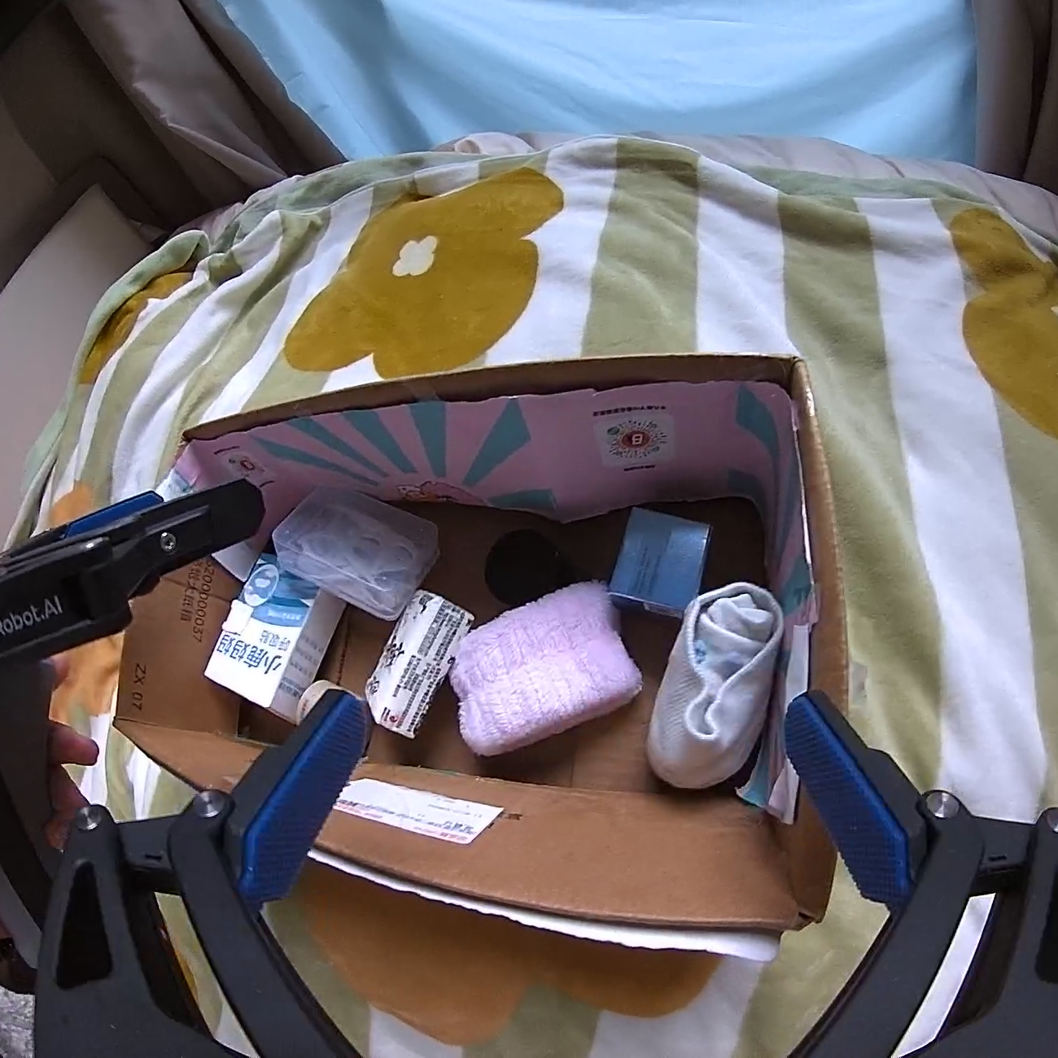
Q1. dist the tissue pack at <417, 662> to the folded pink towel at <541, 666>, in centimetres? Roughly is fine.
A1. 6 cm

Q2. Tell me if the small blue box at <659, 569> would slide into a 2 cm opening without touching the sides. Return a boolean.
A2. false

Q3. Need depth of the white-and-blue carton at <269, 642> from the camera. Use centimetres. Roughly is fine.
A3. 22 cm

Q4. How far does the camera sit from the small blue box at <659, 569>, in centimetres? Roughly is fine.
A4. 19 cm

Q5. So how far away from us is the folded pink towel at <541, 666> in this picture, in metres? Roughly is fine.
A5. 0.19 m

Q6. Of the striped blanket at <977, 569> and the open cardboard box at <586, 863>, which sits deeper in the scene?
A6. the striped blanket

